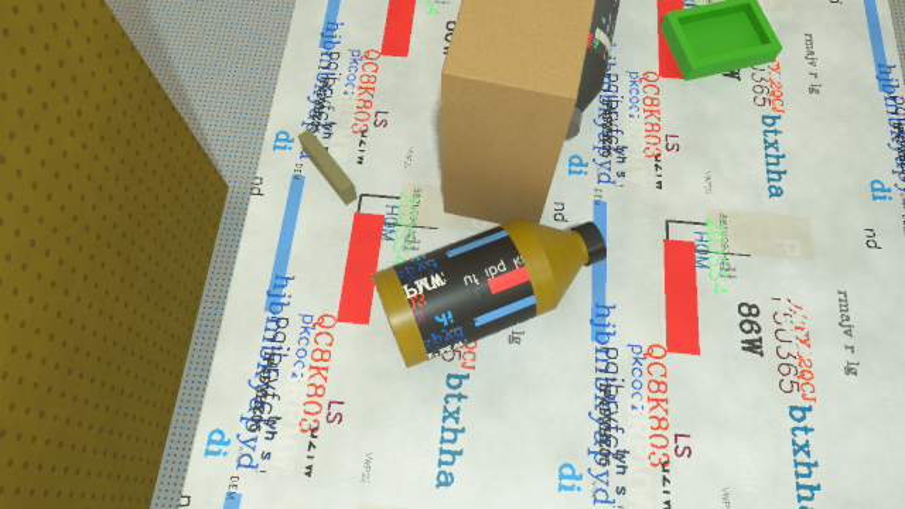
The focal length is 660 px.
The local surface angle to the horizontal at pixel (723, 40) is 0 deg.
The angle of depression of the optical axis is 68 deg.
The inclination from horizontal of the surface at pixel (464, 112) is 90 deg.
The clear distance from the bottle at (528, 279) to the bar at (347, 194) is 8 cm.
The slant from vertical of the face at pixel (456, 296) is 72 deg.
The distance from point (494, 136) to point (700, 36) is 28 cm.
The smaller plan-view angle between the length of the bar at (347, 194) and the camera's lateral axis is 52 deg.
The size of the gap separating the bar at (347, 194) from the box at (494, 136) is 7 cm.
